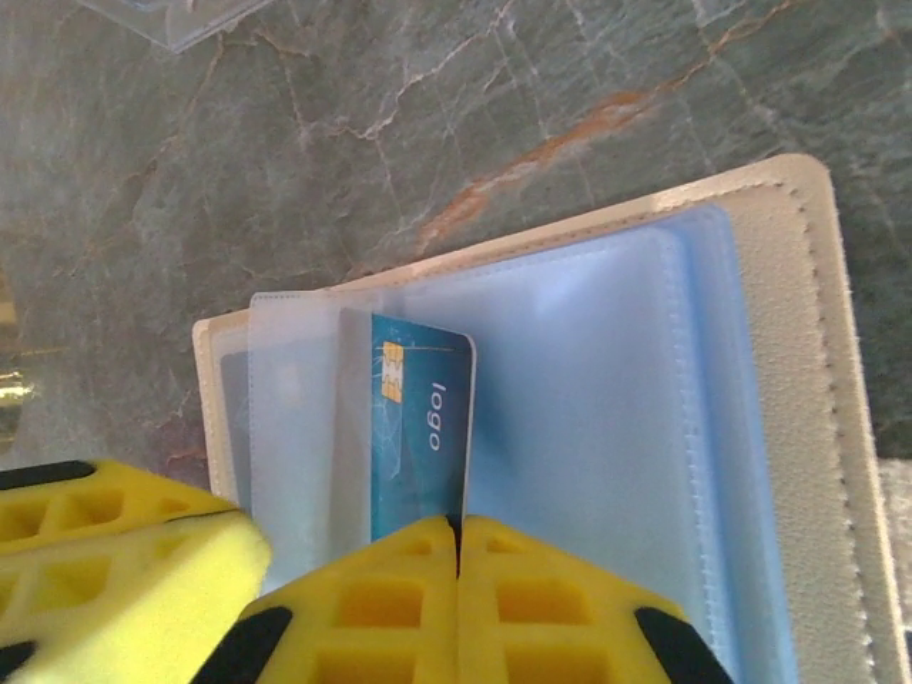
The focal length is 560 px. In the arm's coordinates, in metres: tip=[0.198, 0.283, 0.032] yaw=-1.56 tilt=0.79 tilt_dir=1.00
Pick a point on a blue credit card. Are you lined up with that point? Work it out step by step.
Blue credit card: at (421, 429)
Going straight down, the gripper lands at: (512, 522)
Offset right in the image ≈ -0.012 m
Offset up in the image ≈ 0.018 m
Image right, in the arm's axes = (cos(yaw), sin(yaw)) = (cos(-1.56), sin(-1.56)) = (0.011, -1.000)
Image up, in the arm's axes = (-sin(yaw), cos(yaw)) = (1.000, 0.011)
Move = offset right · image right + offset up · image up = -0.012 · (0.011, -1.000) + 0.018 · (1.000, 0.011) = (0.018, 0.012) m
New position = tip + move = (0.198, 0.283) + (0.018, 0.012) = (0.216, 0.295) m
Distance to move = √(0.018² + 0.012²) = 0.022 m
Lined up (within 0.02 m)? 0.022 ≥ 0.02, so no
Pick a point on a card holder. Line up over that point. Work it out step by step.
Card holder: at (798, 429)
Going straight down, the gripper lands at: (512, 522)
Offset right in the image ≈ 0.045 m
Offset up in the image ≈ 0.024 m
Image right, in the arm's axes = (cos(yaw), sin(yaw)) = (cos(-1.56), sin(-1.56)) = (0.011, -1.000)
Image up, in the arm's axes = (-sin(yaw), cos(yaw)) = (1.000, 0.011)
Move = offset right · image right + offset up · image up = 0.045 · (0.011, -1.000) + 0.024 · (1.000, 0.011) = (0.024, -0.045) m
New position = tip + move = (0.198, 0.283) + (0.024, -0.045) = (0.222, 0.238) m
Distance to move = √(0.024² + (-0.045)²) = 0.051 m
Lined up before the move (within 0.02 m)? 0.051 ≥ 0.02, so no
